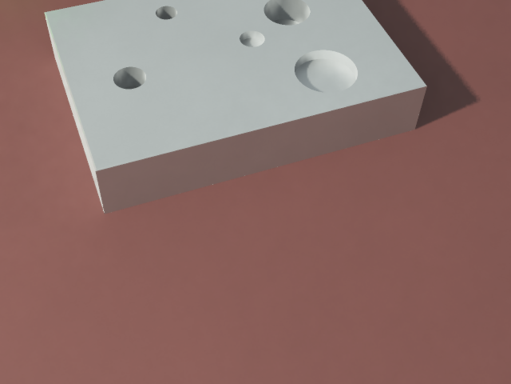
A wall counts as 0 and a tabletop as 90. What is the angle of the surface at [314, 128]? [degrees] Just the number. 0
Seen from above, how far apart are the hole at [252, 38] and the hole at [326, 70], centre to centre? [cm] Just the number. 3
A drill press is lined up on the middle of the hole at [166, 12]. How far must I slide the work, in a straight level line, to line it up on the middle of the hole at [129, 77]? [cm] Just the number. 4
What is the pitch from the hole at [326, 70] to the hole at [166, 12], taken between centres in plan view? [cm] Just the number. 7
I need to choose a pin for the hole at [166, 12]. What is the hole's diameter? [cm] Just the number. 1
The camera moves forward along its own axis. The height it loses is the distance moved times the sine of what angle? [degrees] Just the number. 51
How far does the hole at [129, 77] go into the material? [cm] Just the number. 1
